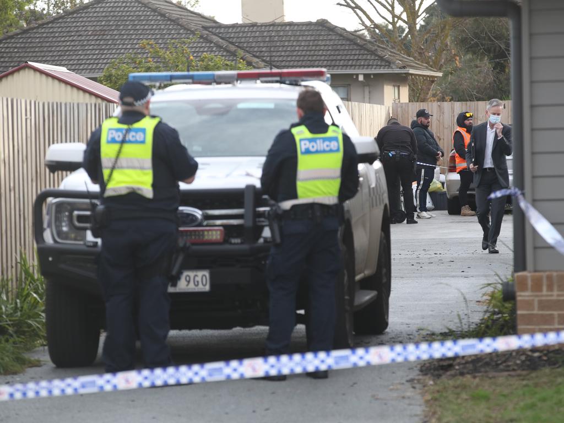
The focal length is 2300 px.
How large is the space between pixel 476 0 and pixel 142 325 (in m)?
3.19

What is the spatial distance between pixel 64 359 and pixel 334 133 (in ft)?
8.46

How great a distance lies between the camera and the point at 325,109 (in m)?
15.1

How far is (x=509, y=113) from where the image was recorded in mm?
59281

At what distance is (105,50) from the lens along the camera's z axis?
6912cm

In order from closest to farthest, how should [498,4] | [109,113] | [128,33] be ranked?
[498,4] → [109,113] → [128,33]

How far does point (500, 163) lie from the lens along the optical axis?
27.6 metres

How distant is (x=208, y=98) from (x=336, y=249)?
2783 mm

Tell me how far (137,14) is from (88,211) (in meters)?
60.0

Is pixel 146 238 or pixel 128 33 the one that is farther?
pixel 128 33

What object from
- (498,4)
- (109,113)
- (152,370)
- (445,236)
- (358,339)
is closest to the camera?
(152,370)

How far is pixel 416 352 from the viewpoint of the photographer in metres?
11.6

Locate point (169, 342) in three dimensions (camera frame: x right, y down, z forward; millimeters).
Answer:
(-860, 1008, 17641)

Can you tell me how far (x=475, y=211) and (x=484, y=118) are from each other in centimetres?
1639

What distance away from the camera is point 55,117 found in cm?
2253

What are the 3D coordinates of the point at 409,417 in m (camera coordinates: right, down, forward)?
(0.67, 1.08, 12.10)

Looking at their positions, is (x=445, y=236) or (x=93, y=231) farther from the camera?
(x=445, y=236)

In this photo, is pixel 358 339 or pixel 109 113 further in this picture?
pixel 109 113

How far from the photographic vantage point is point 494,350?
38.8 ft

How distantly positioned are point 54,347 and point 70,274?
105 cm

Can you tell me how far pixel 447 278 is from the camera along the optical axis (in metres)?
24.9

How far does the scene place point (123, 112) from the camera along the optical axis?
1388cm

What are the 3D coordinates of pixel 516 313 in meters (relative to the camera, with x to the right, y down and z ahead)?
(1.48, 0.65, 14.52)
